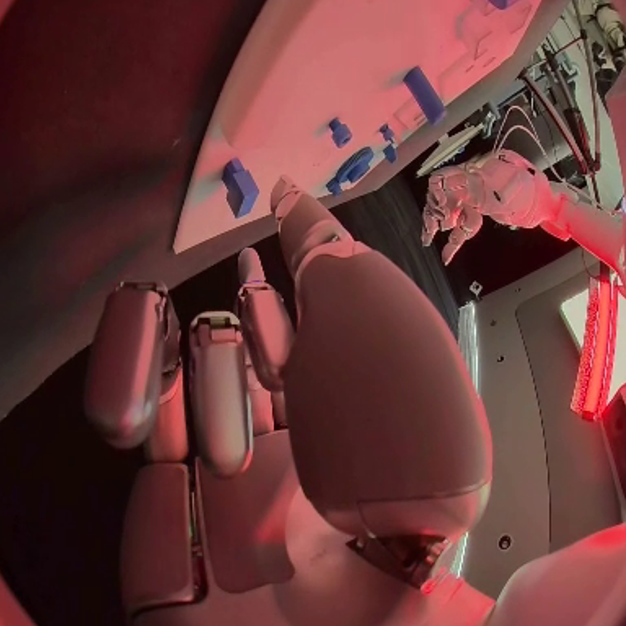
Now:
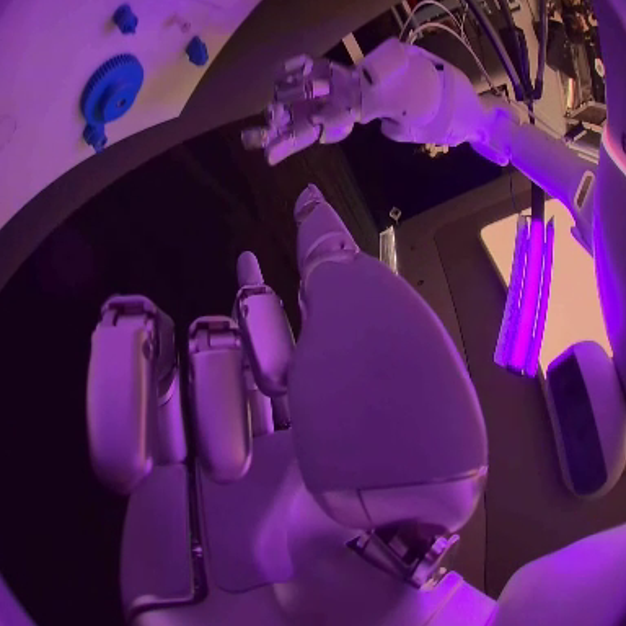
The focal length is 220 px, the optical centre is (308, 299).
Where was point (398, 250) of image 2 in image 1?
[478, 324]
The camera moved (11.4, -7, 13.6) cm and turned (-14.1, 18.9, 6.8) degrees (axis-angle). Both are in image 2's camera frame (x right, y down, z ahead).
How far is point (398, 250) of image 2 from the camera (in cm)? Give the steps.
Same point in image 1: (478, 324)
Lens distortion: too large to triangulate
Estimated depth ≈ 277.6 cm
